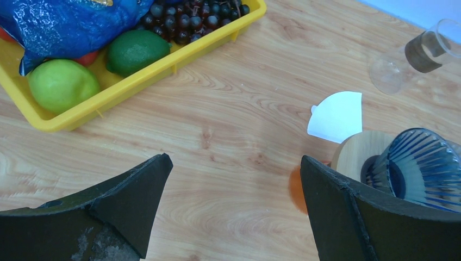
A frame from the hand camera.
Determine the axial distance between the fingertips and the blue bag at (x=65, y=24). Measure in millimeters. 179 mm.
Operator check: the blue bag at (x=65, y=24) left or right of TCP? Left.
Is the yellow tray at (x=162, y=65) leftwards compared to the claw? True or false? True.
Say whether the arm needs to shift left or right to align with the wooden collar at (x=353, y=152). Right.
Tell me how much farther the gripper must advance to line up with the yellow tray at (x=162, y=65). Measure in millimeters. 186 mm.
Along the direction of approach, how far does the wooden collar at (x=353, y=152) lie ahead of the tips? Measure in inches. 2.6 in.
